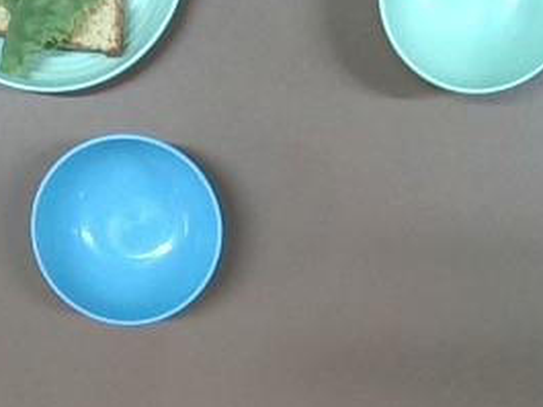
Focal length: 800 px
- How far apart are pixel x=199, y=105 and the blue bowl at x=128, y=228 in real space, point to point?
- approx. 10.7 cm
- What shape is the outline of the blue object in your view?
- The blue object has a round outline.
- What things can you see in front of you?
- I can see a blue bowl, part of a mint-green bowl, and part of a light green plate holding bread and a leafy green.
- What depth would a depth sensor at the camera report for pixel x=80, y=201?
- approx. 58.4 cm
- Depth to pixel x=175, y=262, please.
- approx. 58.8 cm
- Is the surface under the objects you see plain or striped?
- Plain
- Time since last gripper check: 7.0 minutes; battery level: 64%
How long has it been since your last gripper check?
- It has been 7.0 minutes since my last gripper check.
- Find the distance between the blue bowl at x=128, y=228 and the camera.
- approx. 59.5 cm
